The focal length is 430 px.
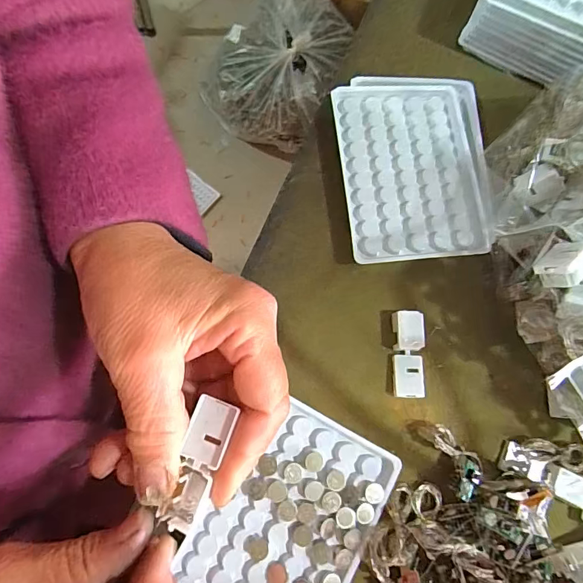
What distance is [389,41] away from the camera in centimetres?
33.5

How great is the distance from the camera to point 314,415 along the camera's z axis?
10.17 inches

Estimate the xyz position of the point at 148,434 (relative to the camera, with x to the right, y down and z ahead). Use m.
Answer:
(-0.057, 0.057, 0.170)

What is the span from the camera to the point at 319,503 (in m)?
0.249

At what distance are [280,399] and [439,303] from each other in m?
0.154

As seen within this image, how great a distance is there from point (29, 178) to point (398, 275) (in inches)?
8.62

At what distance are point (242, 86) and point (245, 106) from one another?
41 millimetres

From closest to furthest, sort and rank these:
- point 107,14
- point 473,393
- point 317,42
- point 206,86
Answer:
point 107,14, point 473,393, point 317,42, point 206,86

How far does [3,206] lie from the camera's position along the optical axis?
0.175 m

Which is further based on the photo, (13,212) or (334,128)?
(334,128)

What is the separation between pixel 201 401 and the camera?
7.43 inches

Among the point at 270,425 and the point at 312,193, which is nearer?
the point at 270,425

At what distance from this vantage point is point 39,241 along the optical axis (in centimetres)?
19.9

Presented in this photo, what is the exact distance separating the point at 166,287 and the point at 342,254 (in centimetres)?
14.4

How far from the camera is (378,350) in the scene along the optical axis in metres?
0.279

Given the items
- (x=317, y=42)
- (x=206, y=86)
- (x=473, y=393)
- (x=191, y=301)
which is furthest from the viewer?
(x=206, y=86)

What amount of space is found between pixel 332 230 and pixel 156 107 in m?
0.130

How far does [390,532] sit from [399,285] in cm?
15.1

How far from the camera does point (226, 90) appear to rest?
944mm

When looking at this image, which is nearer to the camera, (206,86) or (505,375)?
(505,375)

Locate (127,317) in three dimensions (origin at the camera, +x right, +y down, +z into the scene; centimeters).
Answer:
(-6.4, 1.0, 16.8)

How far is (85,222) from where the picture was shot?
0.181 m

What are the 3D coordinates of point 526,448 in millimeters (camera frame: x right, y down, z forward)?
(146, 97, 265)
